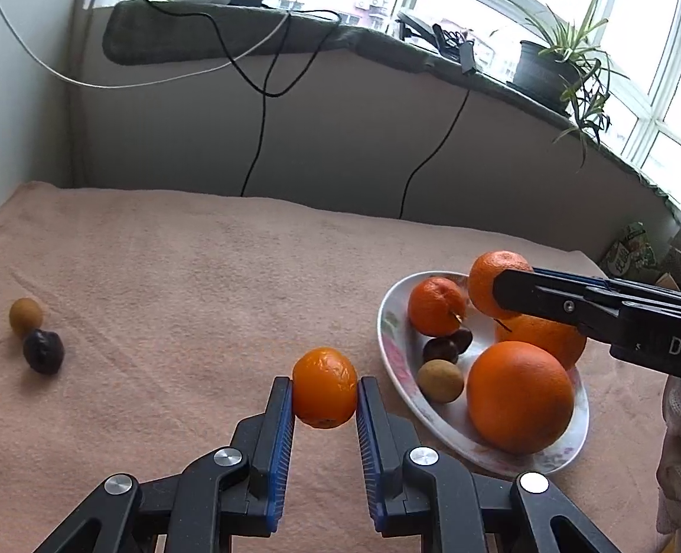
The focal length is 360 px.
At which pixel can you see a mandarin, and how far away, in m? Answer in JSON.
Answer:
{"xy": [325, 388], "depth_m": 0.110}

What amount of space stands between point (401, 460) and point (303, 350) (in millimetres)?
157

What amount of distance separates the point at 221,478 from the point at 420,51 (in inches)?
20.15

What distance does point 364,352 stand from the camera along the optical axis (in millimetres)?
243

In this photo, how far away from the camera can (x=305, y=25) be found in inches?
14.35

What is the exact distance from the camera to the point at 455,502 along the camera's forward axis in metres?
0.061

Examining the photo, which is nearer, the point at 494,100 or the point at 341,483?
the point at 341,483

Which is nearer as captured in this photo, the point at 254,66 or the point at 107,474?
the point at 107,474

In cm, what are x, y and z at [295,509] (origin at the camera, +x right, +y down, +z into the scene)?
(-2.1, 11.1, 14.7)

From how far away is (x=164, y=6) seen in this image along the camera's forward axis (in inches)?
12.01

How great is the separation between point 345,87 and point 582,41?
0.533 metres

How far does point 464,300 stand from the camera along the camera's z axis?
23.6 cm

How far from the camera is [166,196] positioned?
317 millimetres

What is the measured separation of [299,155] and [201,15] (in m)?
0.229

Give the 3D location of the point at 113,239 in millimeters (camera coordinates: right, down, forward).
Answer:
(-184, -32, 254)

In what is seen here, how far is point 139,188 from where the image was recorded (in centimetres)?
44.3

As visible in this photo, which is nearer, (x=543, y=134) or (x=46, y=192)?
(x=46, y=192)

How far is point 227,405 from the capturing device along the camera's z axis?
185 millimetres
